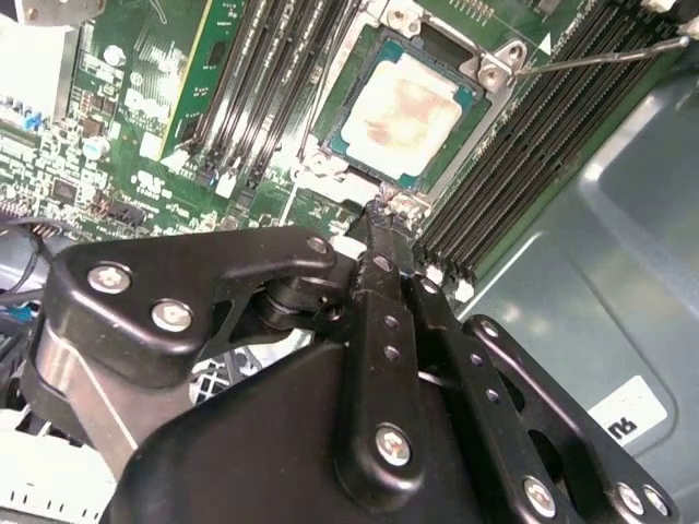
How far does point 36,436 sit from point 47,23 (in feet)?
0.635

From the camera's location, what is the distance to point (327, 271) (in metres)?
0.115

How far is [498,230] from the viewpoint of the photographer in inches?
8.86

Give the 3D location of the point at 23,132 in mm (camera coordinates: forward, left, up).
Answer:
(202, 153, 60)

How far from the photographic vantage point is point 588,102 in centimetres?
18.9

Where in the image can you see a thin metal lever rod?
(614, 59)

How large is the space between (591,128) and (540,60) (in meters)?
0.040

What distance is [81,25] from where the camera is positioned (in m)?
0.177

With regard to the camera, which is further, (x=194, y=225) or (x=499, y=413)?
(x=194, y=225)

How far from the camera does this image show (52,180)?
0.710 ft

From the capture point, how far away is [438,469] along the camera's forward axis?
71 millimetres

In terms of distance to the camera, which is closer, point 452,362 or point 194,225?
point 452,362

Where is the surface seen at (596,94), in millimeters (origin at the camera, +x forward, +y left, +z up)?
(188, -109, 73)

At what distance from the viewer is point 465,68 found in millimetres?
183

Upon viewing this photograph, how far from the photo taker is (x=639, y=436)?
0.451 ft

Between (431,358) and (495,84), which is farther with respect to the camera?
(495,84)

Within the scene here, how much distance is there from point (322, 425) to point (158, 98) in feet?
0.586

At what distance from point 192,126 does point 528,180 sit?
0.157m
